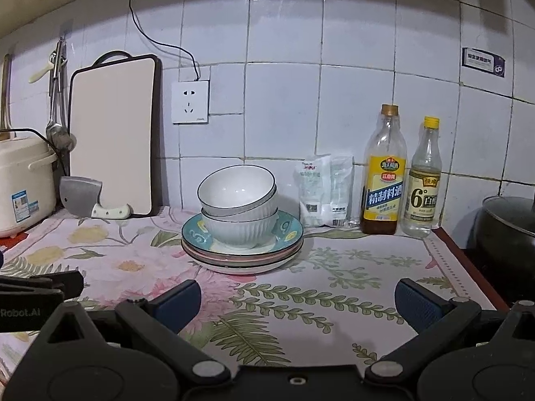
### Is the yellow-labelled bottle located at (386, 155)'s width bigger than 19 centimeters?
Nope

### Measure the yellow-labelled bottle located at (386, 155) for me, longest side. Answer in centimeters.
25.7 centimeters

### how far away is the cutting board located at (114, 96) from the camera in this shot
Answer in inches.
22.0 inches

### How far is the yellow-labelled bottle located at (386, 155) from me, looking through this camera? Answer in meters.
0.549 meters

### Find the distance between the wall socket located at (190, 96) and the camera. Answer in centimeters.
57.8 centimeters

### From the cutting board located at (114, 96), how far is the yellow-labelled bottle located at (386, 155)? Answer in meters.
0.608 meters

